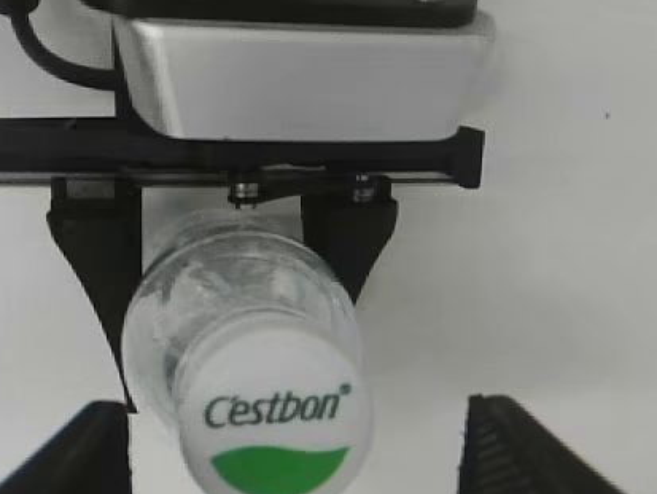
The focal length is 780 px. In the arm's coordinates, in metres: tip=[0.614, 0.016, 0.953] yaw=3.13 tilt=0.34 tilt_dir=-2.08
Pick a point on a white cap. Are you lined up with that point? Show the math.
White cap: at (279, 427)
Going straight down, the gripper lands at: (287, 434)
Offset right in the picture ≈ -0.001 m
Offset up in the picture ≈ 0.001 m
Picture right, in the arm's axes = (cos(yaw), sin(yaw)) = (cos(3.13), sin(3.13)) = (-1.000, 0.012)
Picture up, in the arm's axes = (-sin(yaw), cos(yaw)) = (-0.012, -1.000)
Move = offset right * picture right + offset up * picture up = -0.001 * (-1.000, 0.012) + 0.001 * (-0.012, -1.000) = (0.001, -0.001) m
New position = tip + move = (0.614, 0.016) + (0.001, -0.001) = (0.615, 0.015) m
Distance to move = sqrt(0.001^2 + (-0.001)^2) = 0.001 m
Lined up (within 0.02 m)? 0.001 < 0.02, so yes
